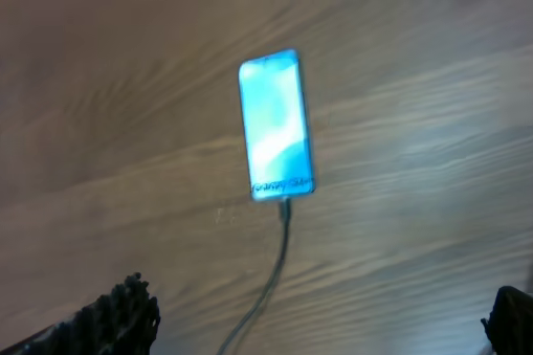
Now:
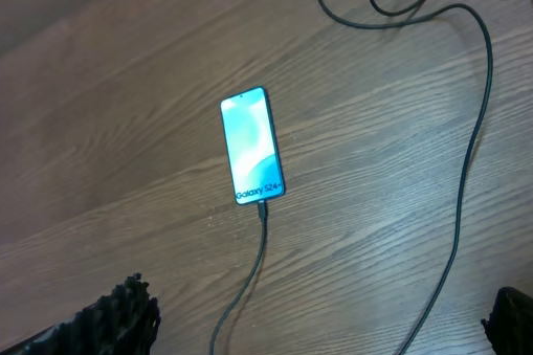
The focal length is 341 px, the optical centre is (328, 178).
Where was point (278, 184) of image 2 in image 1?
[306, 179]
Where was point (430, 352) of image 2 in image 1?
out of view
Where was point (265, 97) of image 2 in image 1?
[297, 64]
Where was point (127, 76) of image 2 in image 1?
[123, 23]
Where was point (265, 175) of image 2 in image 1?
[291, 166]
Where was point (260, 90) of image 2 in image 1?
[292, 53]
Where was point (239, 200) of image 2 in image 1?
[256, 193]
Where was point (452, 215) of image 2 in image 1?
out of view
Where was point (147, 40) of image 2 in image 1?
out of view
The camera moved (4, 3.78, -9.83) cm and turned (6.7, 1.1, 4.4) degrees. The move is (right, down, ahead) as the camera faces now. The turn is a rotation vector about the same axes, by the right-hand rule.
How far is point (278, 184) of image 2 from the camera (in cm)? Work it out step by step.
Same point in image 1: (306, 179)
Lens distortion: small
With the camera's turn undone = (306, 179) rotated by (-6.7, -1.1, -4.4) degrees = (301, 221)
Disparity in y = 221 − 184 = 37 px
Pixels from centre = 221 − 178 = 43 px
Depth = (focal length × move down − pixels from centre × move ahead) ÷ disparity = (341 × 3.78 − 43 × (-9.83)) ÷ 37 = (1288.98 − (-422.69)) ÷ 37 = 1711.67 ÷ 37 = 46.3 cm
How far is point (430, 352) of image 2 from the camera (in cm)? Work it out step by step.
Same point in image 1: out of view, so can't triangulate
Depth by eye ≈ 38.9 cm
